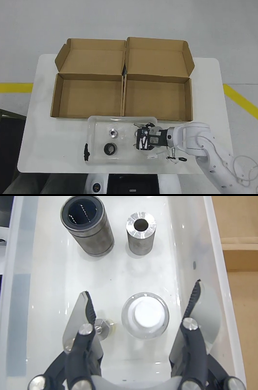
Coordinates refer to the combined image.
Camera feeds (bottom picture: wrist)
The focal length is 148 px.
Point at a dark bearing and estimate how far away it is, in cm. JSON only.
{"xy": [86, 224], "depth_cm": 16.3}
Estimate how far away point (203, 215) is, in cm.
14.3
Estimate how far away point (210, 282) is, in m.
0.14
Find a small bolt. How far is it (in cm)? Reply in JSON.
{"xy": [103, 328], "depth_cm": 16.9}
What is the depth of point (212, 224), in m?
0.14
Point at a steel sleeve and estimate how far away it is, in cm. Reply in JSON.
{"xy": [141, 233], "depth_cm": 18.2}
